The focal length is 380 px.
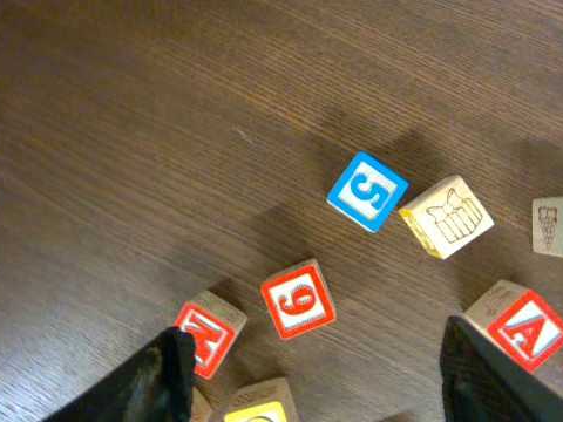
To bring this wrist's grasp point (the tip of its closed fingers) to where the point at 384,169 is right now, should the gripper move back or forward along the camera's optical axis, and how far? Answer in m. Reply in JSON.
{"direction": "forward", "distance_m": 0.089}

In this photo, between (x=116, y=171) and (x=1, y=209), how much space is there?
0.078 m

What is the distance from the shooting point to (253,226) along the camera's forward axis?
8.79 inches

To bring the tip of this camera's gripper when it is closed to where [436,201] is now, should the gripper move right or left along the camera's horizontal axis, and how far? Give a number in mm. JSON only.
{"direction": "right", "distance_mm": 71}

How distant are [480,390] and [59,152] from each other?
0.833 feet

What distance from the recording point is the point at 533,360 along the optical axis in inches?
6.85

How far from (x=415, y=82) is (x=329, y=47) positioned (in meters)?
0.054

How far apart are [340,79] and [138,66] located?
0.121 m

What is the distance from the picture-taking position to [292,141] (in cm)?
22.1

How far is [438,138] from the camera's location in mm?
210

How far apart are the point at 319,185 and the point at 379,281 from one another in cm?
6.5

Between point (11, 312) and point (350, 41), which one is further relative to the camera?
point (11, 312)

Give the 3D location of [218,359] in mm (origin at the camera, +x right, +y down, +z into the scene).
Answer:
(-31, 75, 194)

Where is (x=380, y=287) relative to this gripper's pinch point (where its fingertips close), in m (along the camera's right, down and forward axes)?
(0.052, 0.010, 0.118)

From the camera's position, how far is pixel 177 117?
23.0cm

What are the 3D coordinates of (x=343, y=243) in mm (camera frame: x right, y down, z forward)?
(36, 18, 216)

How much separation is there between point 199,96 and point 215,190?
56 mm

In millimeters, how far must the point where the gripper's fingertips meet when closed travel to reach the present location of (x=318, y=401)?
145

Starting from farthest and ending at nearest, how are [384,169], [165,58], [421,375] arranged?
[165,58], [421,375], [384,169]

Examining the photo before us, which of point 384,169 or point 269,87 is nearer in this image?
point 384,169

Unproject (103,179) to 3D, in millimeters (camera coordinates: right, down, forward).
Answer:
(-107, -19, 236)

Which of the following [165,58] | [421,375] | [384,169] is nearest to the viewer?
[384,169]

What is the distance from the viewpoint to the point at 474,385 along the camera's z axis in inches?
2.60

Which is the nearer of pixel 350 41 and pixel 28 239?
pixel 350 41

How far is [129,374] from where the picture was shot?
6.9 cm

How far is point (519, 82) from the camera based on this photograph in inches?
8.07

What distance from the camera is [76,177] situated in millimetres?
238
